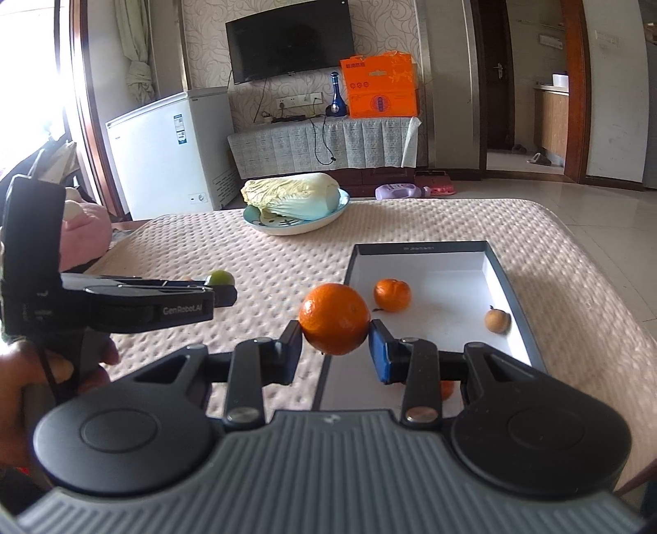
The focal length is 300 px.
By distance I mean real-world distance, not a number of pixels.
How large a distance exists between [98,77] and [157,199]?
3.938 feet

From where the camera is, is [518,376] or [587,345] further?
[587,345]

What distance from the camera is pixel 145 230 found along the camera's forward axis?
25.60 inches

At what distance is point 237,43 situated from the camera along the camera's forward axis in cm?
178.6

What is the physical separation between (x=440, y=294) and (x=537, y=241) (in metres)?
0.223

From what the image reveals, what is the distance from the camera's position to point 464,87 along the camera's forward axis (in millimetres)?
1745

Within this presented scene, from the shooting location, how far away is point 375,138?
66.68 inches

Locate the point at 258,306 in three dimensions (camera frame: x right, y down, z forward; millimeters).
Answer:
(-92, 67, 365)

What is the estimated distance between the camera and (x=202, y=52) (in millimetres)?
1904

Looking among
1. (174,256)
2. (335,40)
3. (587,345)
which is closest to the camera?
(587,345)

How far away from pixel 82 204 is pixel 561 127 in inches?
134.58

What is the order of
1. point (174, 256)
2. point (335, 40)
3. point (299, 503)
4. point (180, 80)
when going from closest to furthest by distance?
point (299, 503) < point (174, 256) < point (335, 40) < point (180, 80)

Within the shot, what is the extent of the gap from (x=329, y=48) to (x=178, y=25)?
1.324 meters

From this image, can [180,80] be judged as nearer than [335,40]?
No

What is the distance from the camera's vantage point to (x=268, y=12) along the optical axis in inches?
64.55

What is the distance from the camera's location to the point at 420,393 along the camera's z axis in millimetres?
65

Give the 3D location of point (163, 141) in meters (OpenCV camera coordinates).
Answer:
(-1.113, -0.723, 1.684)

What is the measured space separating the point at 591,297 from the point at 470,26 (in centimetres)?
209.8

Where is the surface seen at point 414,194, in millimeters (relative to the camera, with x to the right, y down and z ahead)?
(483, -341, 1738)

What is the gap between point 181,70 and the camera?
1968 mm

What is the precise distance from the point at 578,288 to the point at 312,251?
39.1 cm

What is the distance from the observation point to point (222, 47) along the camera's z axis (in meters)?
1.875

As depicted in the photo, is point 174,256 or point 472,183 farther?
point 472,183
